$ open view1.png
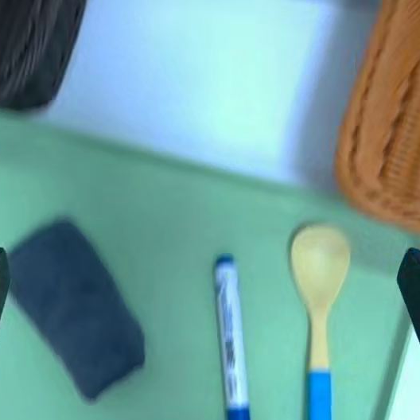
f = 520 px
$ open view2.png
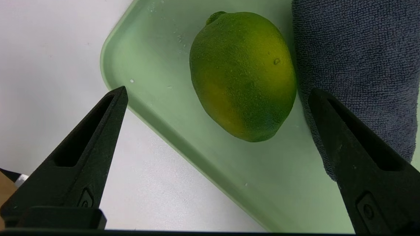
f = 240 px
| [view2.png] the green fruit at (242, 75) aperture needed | 0.057 m |
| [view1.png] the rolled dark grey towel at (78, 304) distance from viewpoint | 0.352 m |
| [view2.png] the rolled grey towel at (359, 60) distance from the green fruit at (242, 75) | 0.069 m |
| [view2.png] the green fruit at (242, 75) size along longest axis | 0.080 m |
